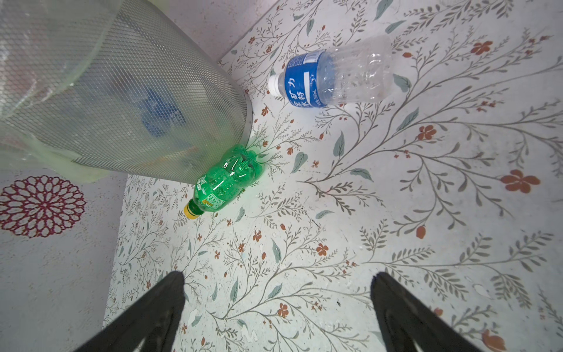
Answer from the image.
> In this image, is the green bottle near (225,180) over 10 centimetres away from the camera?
Yes
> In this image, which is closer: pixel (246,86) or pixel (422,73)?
Pixel (422,73)
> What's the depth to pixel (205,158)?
32.5 centimetres
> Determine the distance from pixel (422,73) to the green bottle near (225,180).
27.7 centimetres
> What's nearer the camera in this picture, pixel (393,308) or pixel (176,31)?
Pixel (393,308)
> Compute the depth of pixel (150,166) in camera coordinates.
29.6 centimetres
